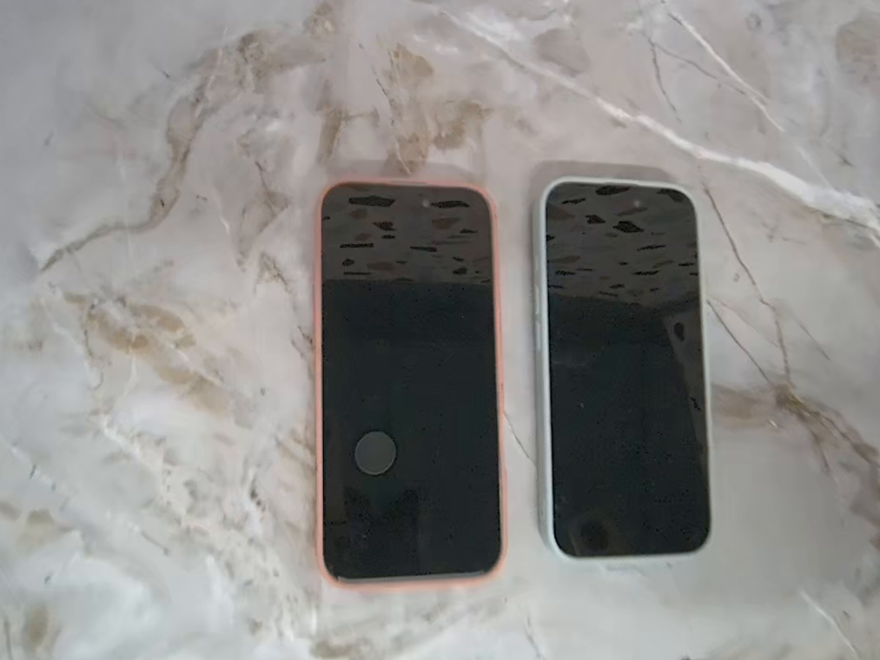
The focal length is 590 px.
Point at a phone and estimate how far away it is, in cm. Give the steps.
Position in the image: (409, 254)
Edge pixels: (316, 383), (500, 381)
Span in the image = sqrt((500 - 316)^2 + (383 - 381)^2) = 184 px
Real span: about 7.3 cm
Distance from the camera = focal length * real span / span in the image = 590 * 7.3 / 184 = 23.4 cm
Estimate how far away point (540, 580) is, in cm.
23.9
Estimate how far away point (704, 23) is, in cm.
28.0
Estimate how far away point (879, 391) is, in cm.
27.3
